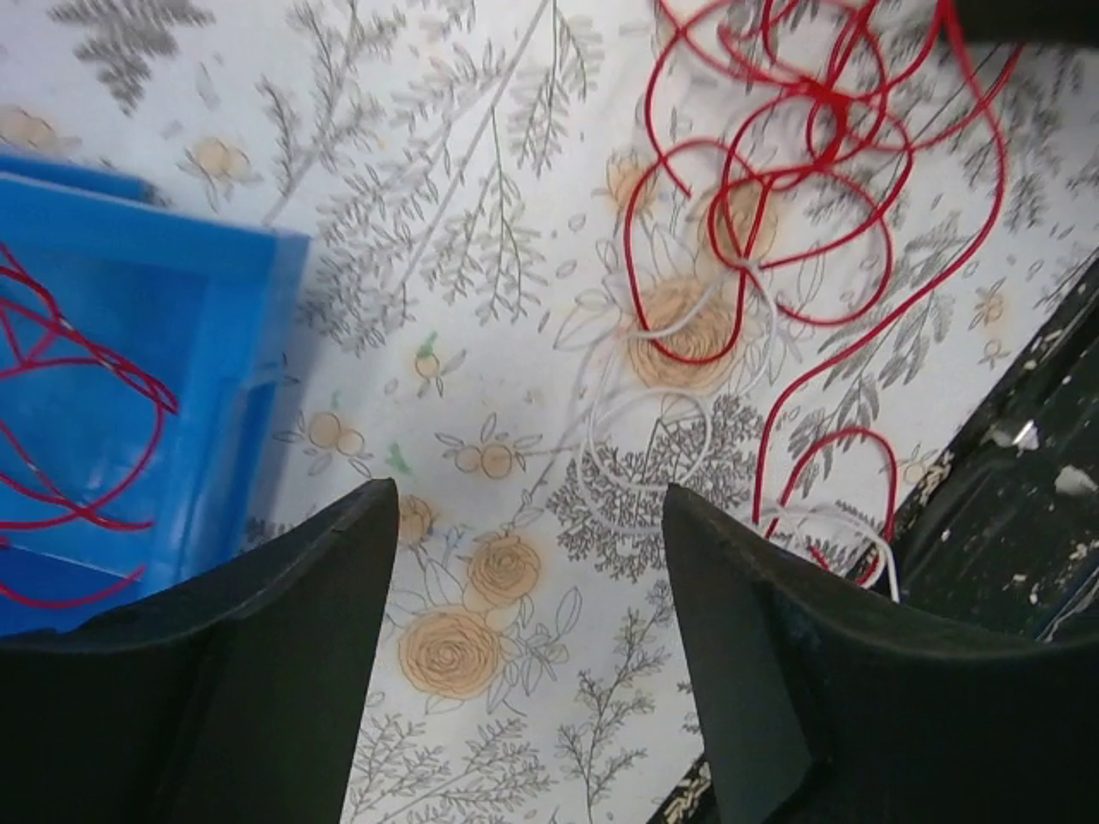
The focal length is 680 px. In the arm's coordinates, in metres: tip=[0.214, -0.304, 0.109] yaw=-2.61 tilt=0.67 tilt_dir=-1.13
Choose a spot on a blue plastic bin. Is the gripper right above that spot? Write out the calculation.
Blue plastic bin: pixel (189, 296)
Going straight down, the gripper lands at: (514, 416)
Gap right in the image ~ -0.107 m
Gap up in the image ~ 0.041 m
Image right, in the arm's axes = (cos(yaw), sin(yaw)) = (cos(-2.61), sin(-2.61)) = (-0.862, -0.507)
Image up, in the arm's axes = (-sin(yaw), cos(yaw)) = (0.507, -0.862)
Move = gap right * image right + gap up * image up = -0.107 * (-0.862, -0.507) + 0.041 * (0.507, -0.862) = (0.113, 0.019) m
Target = tip + move = (0.214, -0.304) + (0.113, 0.019) = (0.327, -0.285) m
Length of the move = sqrt(0.113**2 + 0.019**2) = 0.115 m
Lined up (within 0.02 m)? 0.115 >= 0.02, so no
